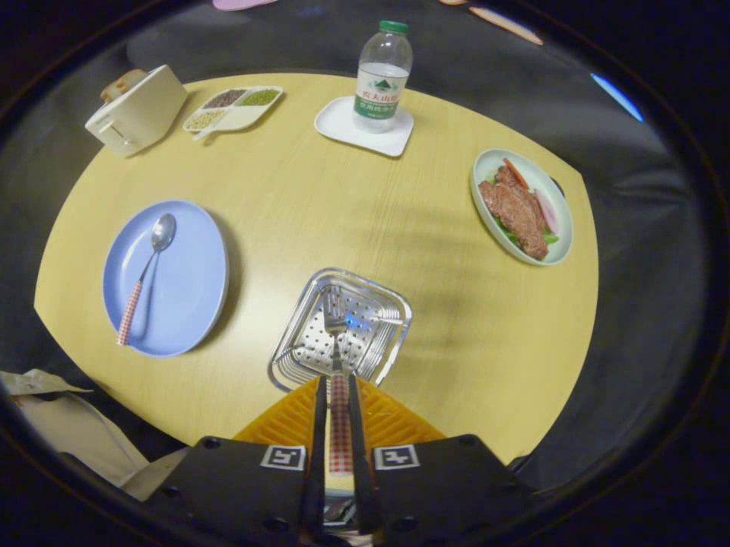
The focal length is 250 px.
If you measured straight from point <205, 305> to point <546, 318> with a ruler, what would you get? about 466 millimetres
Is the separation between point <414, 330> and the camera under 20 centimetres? no
